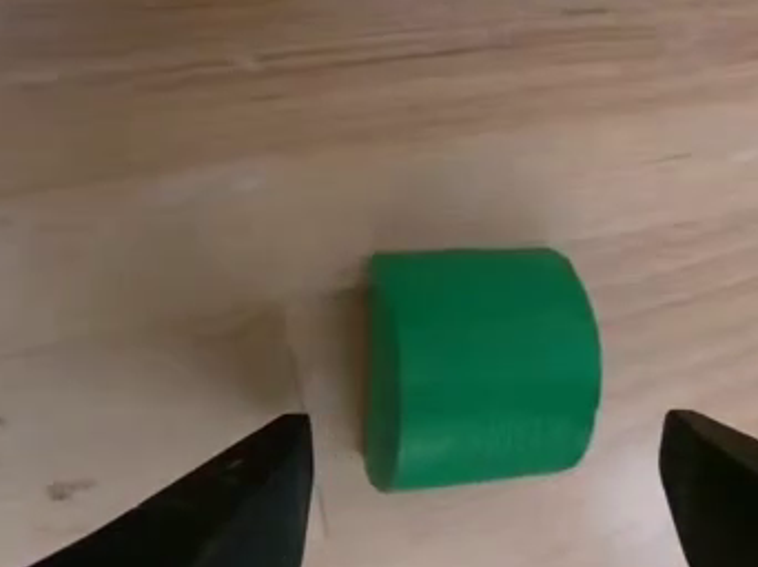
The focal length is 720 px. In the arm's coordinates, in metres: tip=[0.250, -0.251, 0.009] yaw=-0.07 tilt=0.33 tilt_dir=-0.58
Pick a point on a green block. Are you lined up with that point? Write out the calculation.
Green block: pixel (479, 368)
Where the gripper would land: (479, 448)
Gap right in the picture ~ -0.002 m
Gap up in the picture ~ 0.016 m
Picture right, in the arm's axes = (cos(yaw), sin(yaw)) = (cos(-0.07), sin(-0.07)) = (0.998, -0.070)
Picture up, in the arm's axes = (-sin(yaw), cos(yaw)) = (0.070, 0.998)
Move = gap right * picture right + gap up * picture up = -0.002 * (0.998, -0.070) + 0.016 * (0.070, 0.998) = (-0.001, 0.016) m
New position = tip + move = (0.250, -0.251) + (-0.001, 0.016) = (0.249, -0.235) m
Distance to move = sqrt((-0.001)**2 + 0.016**2) = 0.016 m
Lined up (within 0.02 m)? 0.016 < 0.02, so yes
